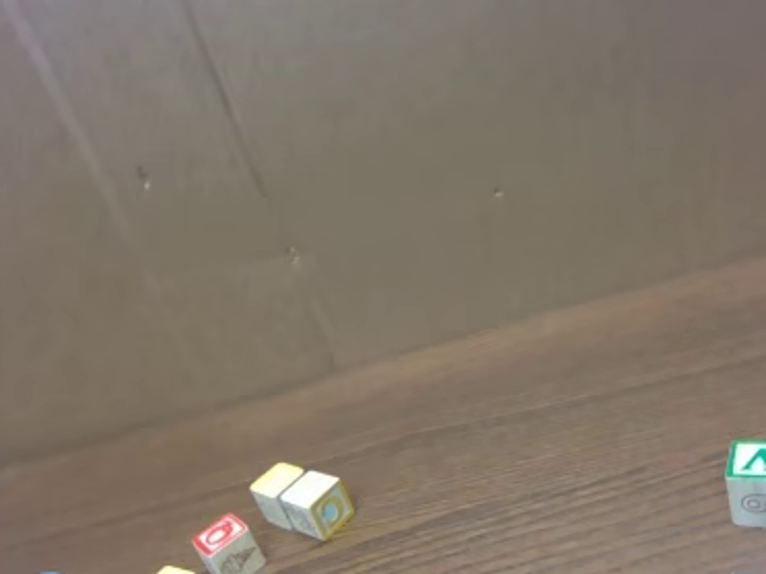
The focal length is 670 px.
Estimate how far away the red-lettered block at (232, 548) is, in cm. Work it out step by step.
Physical span ≈ 3.1 cm
Edges: (208, 566), (251, 535)
Span in the image = √((251 − 208)² + (566 − 535)²) = 53 px
Depth = focal length × physical span ÷ span in the image = 670 × 3.1 ÷ 53 = 39.2 cm
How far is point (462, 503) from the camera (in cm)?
41.0
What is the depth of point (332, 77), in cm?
53.5
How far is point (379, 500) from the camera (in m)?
0.442
